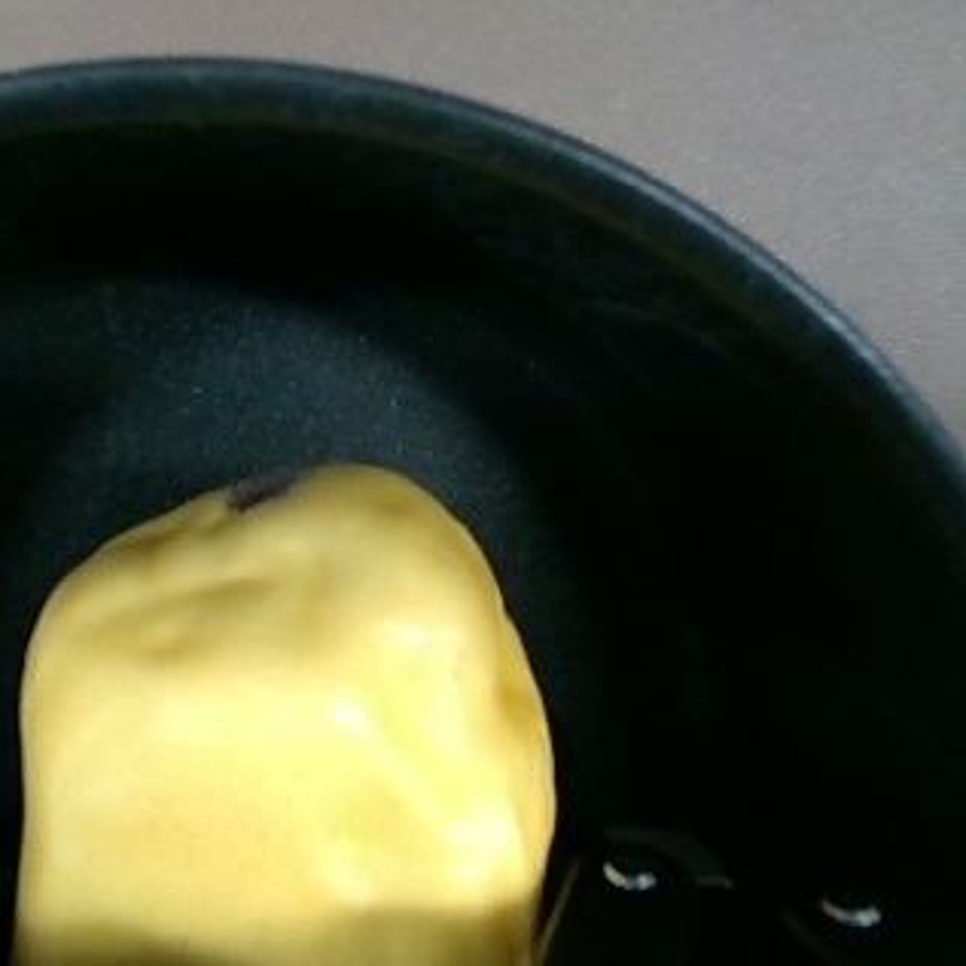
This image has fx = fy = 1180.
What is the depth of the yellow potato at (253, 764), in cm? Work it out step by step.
Actual size ≈ 5.1 cm
Opposite edges: (22, 764), (553, 764)
Size in the image = 553 - 22 = 531 px
Distance from the camera = focal length · actual size / size in the image = 1180 · 5.1 / 531 = 11.3 cm
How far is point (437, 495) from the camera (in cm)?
18.8
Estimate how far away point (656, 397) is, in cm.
16.7
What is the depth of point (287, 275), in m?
0.183
